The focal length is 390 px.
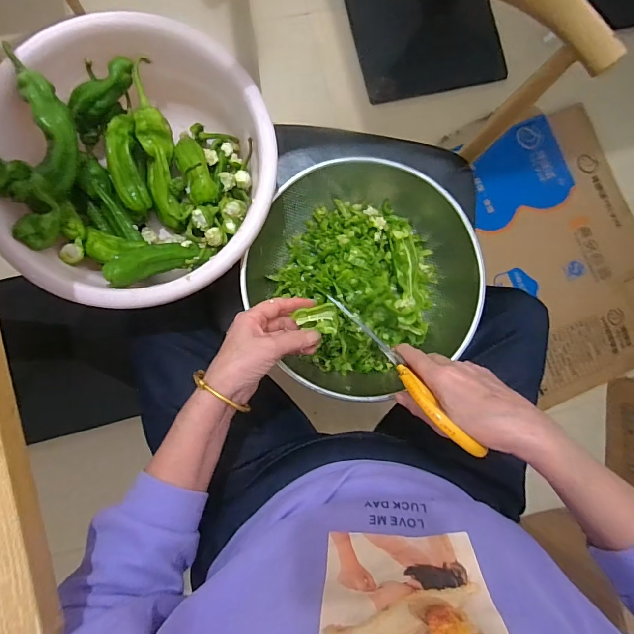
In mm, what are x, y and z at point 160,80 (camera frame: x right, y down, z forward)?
(-223, -336, 560)

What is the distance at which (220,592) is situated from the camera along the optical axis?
0.288m

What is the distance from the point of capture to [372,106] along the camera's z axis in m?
1.070

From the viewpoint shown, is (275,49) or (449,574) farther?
(275,49)

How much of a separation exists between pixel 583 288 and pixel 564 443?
0.911m

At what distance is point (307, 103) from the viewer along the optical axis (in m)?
1.118

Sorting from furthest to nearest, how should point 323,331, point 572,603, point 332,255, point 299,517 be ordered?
point 332,255
point 323,331
point 299,517
point 572,603

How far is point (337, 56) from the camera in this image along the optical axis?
1058 mm

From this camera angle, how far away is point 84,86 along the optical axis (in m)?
0.492

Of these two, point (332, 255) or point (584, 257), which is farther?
point (584, 257)

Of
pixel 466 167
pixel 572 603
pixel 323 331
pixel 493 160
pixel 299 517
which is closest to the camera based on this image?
pixel 572 603

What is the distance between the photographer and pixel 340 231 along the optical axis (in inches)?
22.32

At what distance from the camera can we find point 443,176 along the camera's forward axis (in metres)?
0.610

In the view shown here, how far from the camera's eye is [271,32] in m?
1.100

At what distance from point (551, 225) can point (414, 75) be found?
0.532 metres

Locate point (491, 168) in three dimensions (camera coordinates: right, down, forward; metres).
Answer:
(0.461, -0.393, 1.042)

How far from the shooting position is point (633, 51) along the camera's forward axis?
1208mm

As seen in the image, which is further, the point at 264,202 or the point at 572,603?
the point at 264,202

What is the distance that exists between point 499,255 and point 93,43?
3.267ft

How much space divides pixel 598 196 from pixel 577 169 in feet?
0.310

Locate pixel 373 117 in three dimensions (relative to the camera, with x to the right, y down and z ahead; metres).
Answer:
(0.154, -0.545, 1.076)

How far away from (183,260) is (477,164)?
86.9 centimetres

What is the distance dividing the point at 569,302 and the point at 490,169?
41.3cm
